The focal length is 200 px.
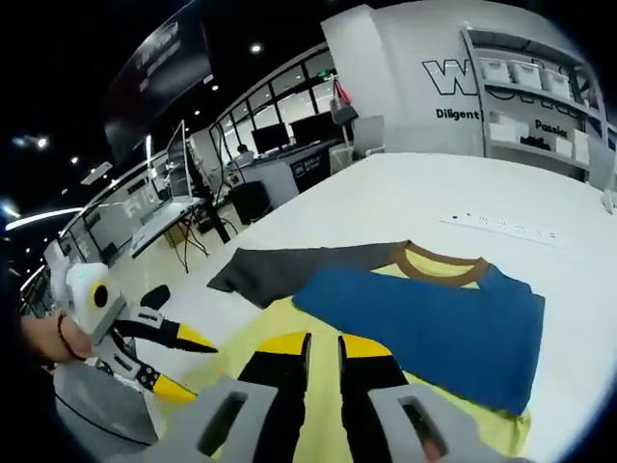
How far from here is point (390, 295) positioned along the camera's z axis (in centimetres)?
22.9

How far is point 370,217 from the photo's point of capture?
413mm

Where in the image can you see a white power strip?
[505,231]

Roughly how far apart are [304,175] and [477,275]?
2136 mm

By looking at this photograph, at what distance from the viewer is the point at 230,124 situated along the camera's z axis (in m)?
4.827

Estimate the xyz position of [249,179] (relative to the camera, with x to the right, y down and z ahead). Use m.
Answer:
(-0.964, -0.831, 2.540)

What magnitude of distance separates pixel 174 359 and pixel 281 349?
27.8 centimetres

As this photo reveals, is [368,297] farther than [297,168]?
No

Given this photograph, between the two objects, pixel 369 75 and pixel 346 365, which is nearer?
pixel 346 365

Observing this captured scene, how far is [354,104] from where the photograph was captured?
2.087 m

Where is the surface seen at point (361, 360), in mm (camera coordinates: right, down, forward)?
(18, 54, 80)

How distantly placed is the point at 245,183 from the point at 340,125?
145.3cm

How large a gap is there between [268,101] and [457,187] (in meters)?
4.689

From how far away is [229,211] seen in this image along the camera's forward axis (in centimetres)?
371.4

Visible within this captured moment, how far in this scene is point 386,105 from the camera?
6.184 ft

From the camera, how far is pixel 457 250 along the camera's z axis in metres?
0.260

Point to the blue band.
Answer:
(423, 323)

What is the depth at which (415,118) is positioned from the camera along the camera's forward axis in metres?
1.940

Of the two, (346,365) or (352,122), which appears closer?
(346,365)
